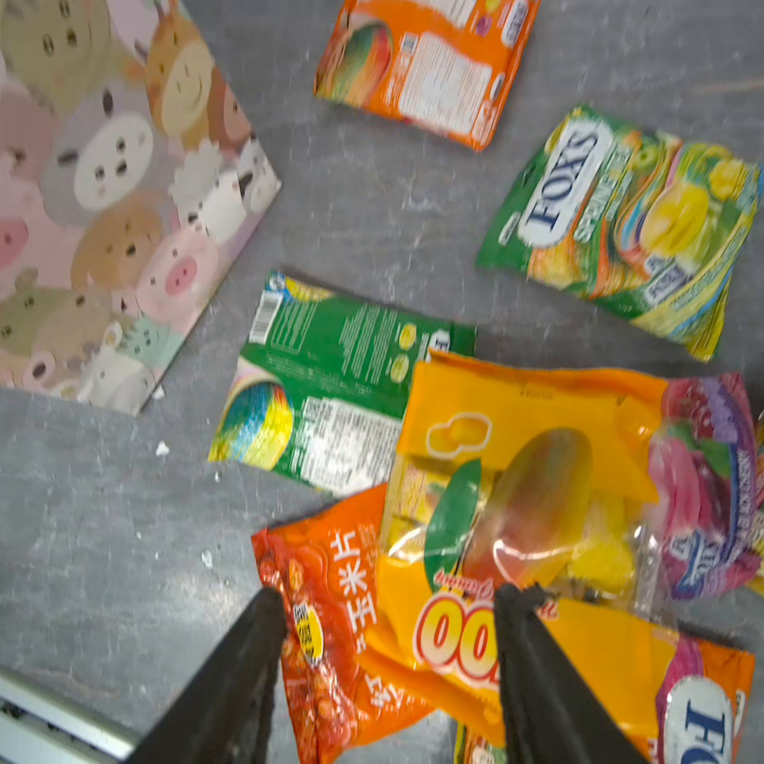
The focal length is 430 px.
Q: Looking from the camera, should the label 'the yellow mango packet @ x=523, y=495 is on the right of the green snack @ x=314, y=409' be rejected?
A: no
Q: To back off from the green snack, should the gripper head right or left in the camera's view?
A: right
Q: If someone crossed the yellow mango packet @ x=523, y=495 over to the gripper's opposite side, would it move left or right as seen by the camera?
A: left
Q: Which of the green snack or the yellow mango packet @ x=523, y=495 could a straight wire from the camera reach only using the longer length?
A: the green snack
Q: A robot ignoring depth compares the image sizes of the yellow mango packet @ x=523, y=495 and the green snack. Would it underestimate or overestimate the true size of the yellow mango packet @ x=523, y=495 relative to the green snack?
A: overestimate
